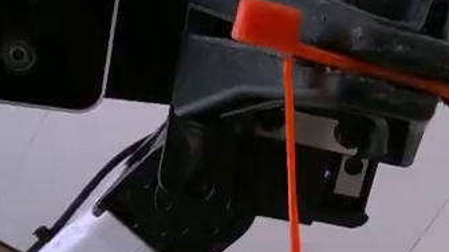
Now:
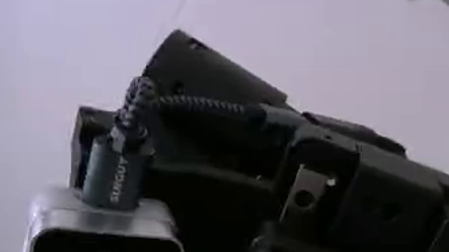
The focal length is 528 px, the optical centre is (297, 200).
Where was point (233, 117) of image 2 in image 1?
moved
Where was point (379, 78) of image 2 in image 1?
hidden
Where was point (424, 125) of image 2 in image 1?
hidden
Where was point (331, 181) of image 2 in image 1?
moved
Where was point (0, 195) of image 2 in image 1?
out of view
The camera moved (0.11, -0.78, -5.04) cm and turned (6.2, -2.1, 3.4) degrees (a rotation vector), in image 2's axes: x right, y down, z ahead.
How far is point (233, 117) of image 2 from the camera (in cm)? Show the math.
Match in image 1: it moved, so can't triangulate
Depth by eye ≈ 21.2 cm
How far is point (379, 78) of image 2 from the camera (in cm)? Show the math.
Match in image 1: hidden, so can't triangulate
Depth by eye ≈ 85.0 cm
